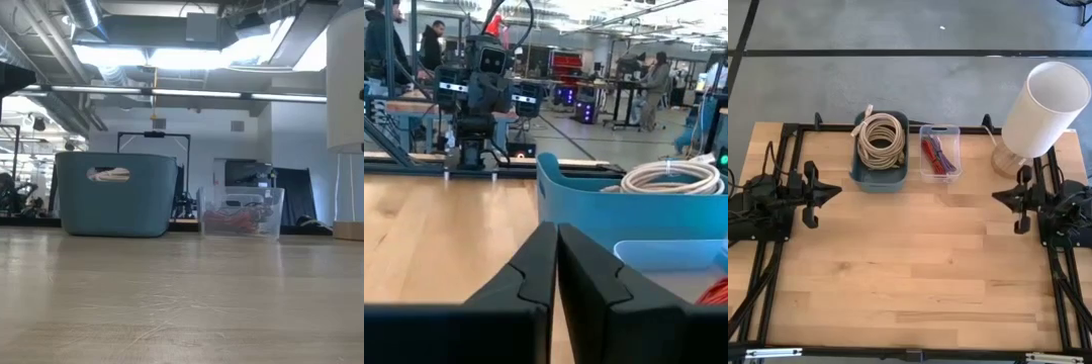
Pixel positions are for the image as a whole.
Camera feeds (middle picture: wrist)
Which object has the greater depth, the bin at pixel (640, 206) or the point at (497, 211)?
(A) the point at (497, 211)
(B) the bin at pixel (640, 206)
A
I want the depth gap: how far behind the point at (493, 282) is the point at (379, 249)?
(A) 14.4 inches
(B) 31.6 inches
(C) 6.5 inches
A
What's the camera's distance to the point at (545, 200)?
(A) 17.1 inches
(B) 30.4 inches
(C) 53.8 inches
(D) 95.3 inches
A
